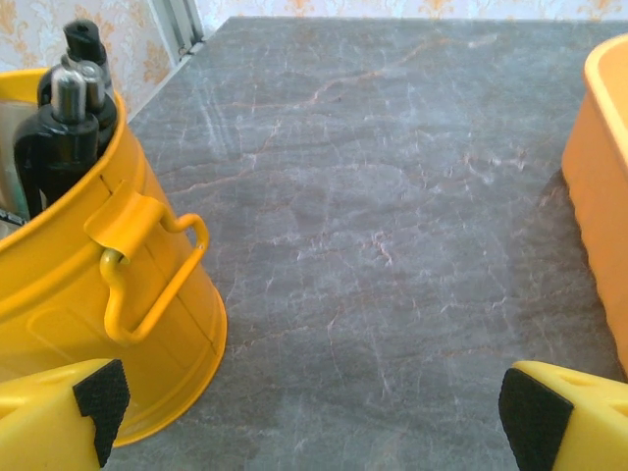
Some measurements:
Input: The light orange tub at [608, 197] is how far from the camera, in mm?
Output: About 159mm from the camera.
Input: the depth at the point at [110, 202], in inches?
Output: Looks like 3.9in.
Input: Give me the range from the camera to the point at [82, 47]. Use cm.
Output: Its depth is about 9.2cm.
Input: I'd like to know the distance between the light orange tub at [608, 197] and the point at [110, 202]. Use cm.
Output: About 18.6cm apart.
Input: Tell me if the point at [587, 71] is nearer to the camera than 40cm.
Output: yes
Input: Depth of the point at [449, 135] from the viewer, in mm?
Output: That's 265mm.
